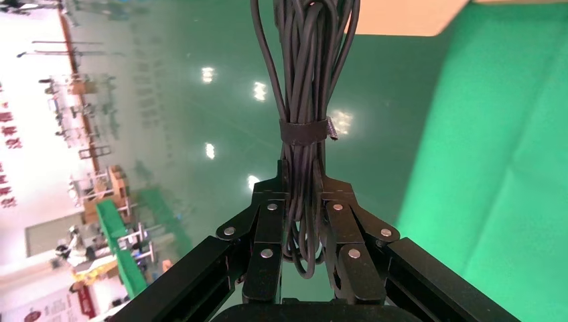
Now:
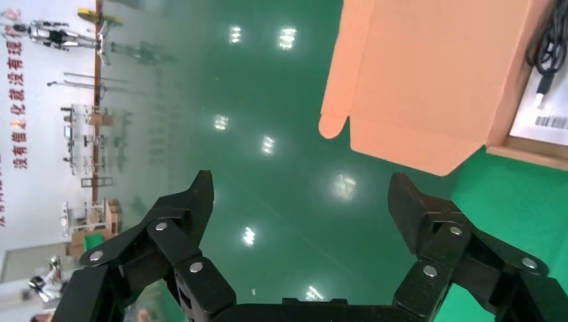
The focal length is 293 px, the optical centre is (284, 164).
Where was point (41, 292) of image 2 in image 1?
[68, 258]
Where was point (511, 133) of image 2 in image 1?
out of view
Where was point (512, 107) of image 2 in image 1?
out of view
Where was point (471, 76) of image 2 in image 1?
out of view
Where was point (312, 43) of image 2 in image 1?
out of view
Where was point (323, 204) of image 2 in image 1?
hidden
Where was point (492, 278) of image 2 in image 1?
on the gripper
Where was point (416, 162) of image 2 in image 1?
[409, 28]
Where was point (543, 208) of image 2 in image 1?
[531, 51]
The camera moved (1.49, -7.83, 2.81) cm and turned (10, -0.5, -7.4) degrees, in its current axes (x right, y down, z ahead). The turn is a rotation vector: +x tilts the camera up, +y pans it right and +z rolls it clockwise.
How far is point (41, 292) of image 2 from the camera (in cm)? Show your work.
Same point in image 1: (68, 258)
Lens distortion: small
With the camera's turn undone = (68, 258) rotated by (-10, 0.5, 7.4) degrees = (43, 286)
Parallax in y = 286 − 292 = -6 px, too small to triangulate
Depth by eye ≈ 486.2 cm
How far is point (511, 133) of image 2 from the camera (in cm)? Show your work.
Same point in image 1: out of view, so can't triangulate
Depth by eye ≈ 32.2 cm
